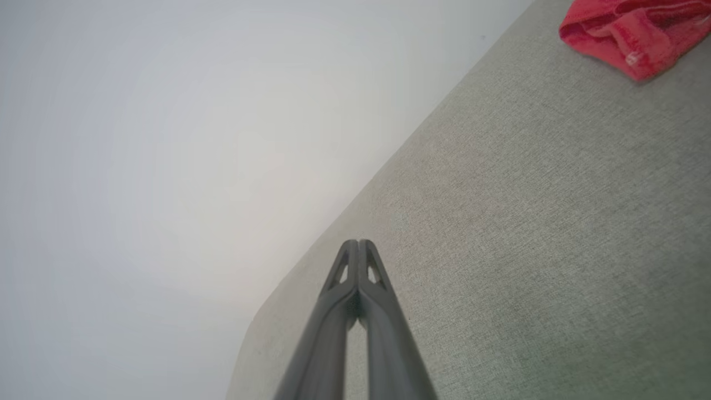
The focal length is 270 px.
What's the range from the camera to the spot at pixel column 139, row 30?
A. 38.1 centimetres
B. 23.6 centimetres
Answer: A.
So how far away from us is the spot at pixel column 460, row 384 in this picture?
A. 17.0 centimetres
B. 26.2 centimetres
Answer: A.
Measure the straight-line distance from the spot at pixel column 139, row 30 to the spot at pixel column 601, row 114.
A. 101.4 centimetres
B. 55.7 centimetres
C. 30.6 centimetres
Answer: B.
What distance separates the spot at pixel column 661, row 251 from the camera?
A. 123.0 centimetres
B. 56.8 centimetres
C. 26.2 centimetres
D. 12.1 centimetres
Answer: D.
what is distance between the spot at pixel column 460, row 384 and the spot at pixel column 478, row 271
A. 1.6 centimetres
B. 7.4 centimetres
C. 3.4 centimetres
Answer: B.
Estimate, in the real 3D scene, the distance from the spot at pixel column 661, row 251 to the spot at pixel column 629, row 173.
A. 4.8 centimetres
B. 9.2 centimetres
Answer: A.
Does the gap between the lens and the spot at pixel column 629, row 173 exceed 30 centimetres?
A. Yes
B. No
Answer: B.
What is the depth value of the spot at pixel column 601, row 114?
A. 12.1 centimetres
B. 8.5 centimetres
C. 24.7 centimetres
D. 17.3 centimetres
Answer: D.
